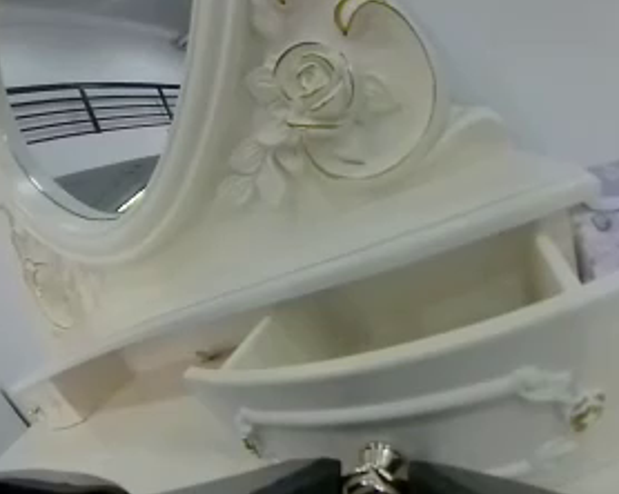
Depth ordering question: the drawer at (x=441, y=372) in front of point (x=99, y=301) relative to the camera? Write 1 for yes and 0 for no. 1
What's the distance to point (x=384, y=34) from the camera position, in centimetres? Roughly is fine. 22cm
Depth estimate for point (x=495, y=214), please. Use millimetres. 117mm
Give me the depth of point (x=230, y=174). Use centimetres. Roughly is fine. 31cm
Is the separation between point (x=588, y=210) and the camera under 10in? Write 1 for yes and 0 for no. 1
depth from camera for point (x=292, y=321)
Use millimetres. 184mm
